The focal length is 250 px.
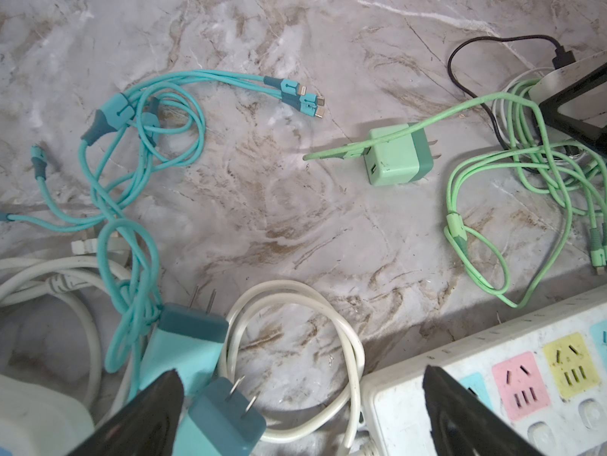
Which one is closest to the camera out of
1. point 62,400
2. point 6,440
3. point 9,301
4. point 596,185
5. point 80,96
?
point 6,440

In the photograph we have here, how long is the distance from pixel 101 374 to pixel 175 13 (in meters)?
0.293

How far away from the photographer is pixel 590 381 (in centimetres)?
17.1

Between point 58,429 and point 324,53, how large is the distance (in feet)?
1.031

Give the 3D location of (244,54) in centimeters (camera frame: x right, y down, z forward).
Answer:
(-5.5, -15.1, 24.3)

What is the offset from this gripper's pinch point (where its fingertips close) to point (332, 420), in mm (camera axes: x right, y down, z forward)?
(20, 75, 84)

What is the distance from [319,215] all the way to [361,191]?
43 mm

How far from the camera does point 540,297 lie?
0.214m

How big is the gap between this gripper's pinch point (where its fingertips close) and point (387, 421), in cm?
9.9

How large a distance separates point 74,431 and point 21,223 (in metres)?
0.152

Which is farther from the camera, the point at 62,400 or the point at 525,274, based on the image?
the point at 525,274

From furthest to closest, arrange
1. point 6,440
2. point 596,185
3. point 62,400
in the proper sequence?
point 596,185
point 62,400
point 6,440

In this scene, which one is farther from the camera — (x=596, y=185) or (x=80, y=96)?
(x=596, y=185)

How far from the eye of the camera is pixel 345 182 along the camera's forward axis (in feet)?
0.728

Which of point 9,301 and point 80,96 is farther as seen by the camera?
point 80,96

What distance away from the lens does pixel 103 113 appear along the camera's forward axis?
165 millimetres

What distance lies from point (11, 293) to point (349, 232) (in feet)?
0.777

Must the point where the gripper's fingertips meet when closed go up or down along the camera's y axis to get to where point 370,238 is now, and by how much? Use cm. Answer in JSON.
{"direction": "up", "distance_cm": 4.5}

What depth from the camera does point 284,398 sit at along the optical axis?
7.00 inches

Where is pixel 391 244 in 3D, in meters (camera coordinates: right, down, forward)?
(0.073, 0.014, 0.212)

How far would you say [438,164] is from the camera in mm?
235

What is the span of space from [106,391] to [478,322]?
279mm

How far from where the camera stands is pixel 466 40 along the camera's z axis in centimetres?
27.5

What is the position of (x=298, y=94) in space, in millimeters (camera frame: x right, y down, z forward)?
(-4, -104, 216)

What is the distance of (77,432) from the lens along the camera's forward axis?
124 mm

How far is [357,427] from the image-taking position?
0.169 metres

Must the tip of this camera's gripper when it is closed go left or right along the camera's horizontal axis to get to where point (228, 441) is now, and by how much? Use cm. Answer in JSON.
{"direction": "left", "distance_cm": 4.1}
